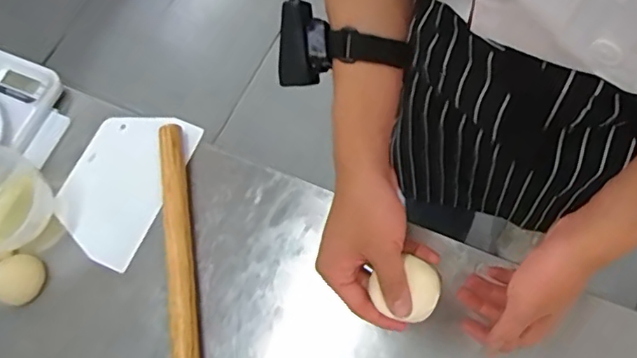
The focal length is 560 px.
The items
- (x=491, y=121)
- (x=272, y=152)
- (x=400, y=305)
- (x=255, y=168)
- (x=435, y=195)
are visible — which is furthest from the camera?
(x=272, y=152)

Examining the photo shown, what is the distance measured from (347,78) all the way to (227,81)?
1.350m

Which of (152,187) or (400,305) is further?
(152,187)

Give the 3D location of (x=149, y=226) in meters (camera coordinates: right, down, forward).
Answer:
(-0.192, 0.056, 0.715)

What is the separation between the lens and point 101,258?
27.88 inches

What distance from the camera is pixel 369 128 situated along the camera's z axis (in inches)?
18.36

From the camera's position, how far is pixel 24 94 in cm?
78.3

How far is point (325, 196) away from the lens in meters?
0.695

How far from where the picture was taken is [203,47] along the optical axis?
1734mm

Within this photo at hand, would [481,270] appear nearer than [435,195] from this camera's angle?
Yes

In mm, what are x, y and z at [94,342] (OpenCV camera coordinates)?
(-230, 173, 659)

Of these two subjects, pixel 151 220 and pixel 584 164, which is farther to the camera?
pixel 151 220

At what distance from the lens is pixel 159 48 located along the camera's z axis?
1686 millimetres

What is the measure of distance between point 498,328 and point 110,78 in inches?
56.14

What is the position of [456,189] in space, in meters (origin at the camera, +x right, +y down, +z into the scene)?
(0.220, 0.017, 0.860)

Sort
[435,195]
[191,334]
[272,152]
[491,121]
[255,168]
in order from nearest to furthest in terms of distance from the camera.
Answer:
1. [491,121]
2. [191,334]
3. [255,168]
4. [435,195]
5. [272,152]

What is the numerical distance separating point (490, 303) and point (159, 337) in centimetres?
37.0

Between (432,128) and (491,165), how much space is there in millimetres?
91

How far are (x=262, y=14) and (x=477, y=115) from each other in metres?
1.368

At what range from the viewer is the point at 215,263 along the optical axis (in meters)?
0.684

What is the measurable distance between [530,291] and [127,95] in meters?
1.428

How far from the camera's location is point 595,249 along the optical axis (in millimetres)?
395

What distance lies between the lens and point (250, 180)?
71.1cm
